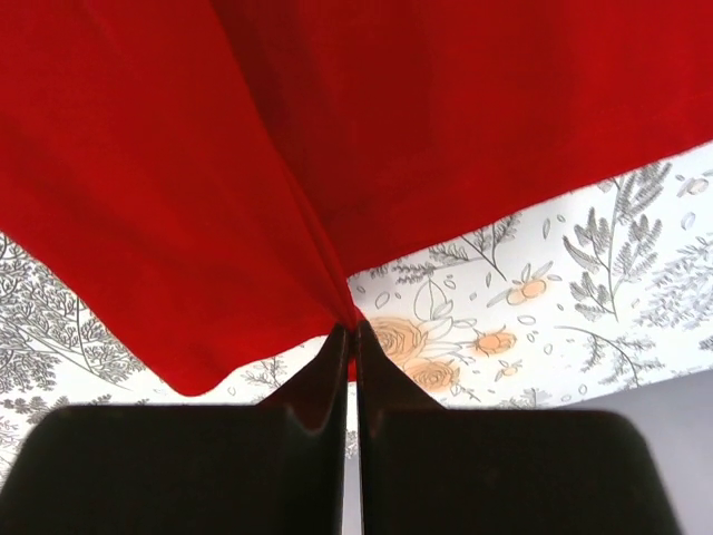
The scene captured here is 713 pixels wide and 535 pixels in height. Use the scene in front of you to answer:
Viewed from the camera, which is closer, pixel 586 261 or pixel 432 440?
pixel 432 440

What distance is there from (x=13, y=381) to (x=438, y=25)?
0.23 metres

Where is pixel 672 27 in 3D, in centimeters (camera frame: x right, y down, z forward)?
(8.4, -6.5, 11.5)

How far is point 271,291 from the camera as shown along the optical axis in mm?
164

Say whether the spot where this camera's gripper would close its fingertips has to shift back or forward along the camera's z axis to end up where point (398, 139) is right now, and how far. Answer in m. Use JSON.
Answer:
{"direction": "back", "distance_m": 0.018}

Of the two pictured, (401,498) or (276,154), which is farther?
(276,154)

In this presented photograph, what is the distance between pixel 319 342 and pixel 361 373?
10.5 cm

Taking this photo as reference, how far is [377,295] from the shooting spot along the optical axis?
18.1 cm

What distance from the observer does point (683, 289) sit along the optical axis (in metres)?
0.20

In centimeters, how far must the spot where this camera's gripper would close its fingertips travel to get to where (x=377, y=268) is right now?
3.1

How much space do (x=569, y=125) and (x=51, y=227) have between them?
0.546 ft

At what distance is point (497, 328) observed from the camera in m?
0.20

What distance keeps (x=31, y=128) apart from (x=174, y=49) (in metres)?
0.05

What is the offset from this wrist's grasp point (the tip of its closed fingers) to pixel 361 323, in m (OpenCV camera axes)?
(0.003, -0.003, -0.008)

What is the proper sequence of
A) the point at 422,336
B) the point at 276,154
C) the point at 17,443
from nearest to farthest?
the point at 276,154
the point at 422,336
the point at 17,443

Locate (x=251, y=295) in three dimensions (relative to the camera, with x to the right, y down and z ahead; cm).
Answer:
(-4.0, 0.9, 16.5)

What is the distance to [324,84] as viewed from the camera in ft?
0.39

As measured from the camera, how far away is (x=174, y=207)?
13.6cm

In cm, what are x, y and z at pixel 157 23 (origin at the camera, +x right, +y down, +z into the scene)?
(-4.8, -6.0, 10.4)

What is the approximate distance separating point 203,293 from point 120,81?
7.7 centimetres

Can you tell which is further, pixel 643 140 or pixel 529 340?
pixel 529 340

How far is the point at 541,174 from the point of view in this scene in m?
0.14

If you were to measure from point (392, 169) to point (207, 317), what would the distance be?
0.302 feet

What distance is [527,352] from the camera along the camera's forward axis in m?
0.22

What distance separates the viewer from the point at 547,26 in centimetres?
11.2

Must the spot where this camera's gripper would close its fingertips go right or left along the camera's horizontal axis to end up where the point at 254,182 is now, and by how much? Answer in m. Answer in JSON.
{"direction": "left", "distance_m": 0.030}

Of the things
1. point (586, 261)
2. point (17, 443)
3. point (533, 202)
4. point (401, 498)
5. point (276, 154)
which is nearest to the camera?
point (401, 498)
